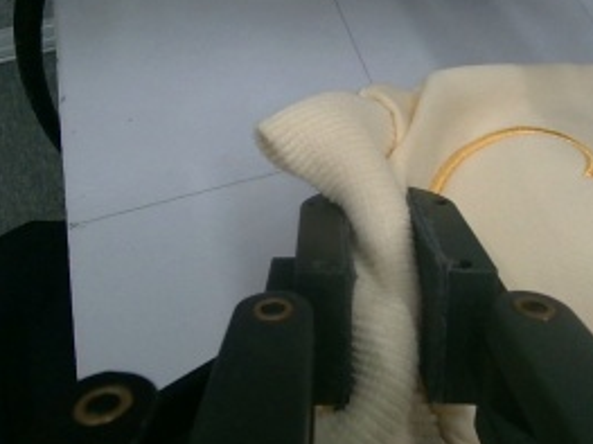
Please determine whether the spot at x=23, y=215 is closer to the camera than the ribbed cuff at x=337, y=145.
no
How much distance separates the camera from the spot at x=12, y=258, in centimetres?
25 centimeters
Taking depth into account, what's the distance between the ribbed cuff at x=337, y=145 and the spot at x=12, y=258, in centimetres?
22 centimeters
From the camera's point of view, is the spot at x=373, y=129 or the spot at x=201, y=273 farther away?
the spot at x=201, y=273
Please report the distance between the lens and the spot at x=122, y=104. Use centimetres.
17 centimeters
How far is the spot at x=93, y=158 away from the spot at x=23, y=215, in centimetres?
85 centimeters
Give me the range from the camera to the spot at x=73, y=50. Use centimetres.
18 centimeters
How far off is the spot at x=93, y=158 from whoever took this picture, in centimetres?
17 centimeters
